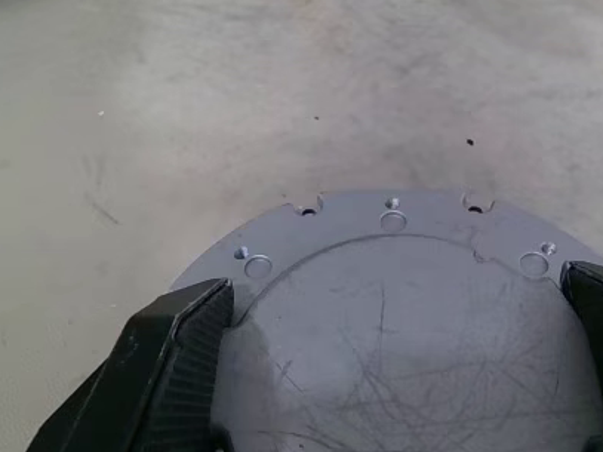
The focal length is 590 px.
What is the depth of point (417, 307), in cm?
9.8
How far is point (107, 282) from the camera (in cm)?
13.7
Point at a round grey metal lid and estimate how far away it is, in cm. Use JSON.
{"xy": [406, 409], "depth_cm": 8.7}
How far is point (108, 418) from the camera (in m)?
0.06
